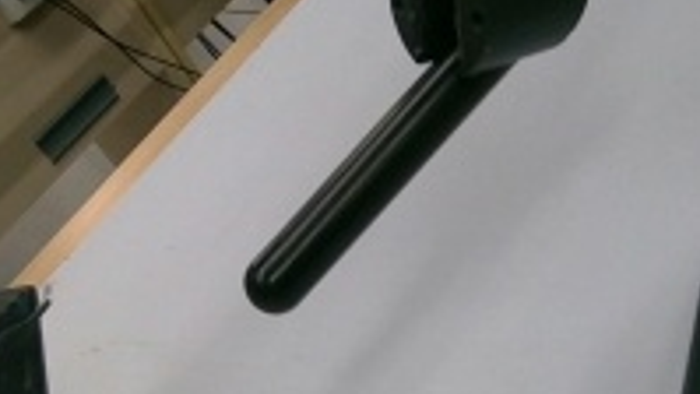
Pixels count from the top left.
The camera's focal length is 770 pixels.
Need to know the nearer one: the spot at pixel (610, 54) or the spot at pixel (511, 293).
the spot at pixel (511, 293)
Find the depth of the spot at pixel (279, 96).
17.7 inches
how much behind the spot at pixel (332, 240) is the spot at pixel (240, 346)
5.7 inches
